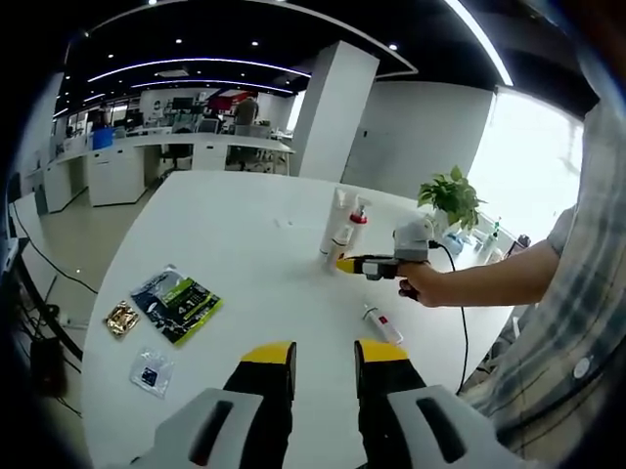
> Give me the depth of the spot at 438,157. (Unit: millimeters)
approximately 2272 mm
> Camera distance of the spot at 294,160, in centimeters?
approximately 283.9 cm
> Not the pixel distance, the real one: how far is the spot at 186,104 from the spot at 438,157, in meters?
approximately 5.670 m
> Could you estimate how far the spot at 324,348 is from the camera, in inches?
approximately 11.6 in
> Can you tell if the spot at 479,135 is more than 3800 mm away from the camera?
no
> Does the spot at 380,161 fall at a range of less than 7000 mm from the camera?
yes
